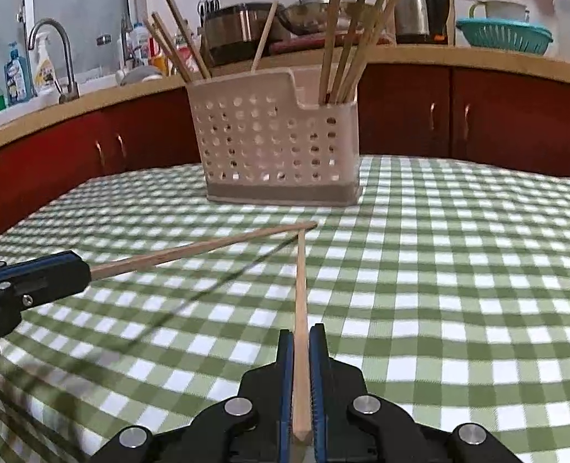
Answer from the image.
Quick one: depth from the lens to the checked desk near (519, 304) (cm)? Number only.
18.4

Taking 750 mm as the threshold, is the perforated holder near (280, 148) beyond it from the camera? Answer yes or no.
no

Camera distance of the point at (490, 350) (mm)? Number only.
155

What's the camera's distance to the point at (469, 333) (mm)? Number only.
170

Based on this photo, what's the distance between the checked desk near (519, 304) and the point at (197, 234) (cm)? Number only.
28.9

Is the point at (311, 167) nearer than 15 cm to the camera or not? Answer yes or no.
no

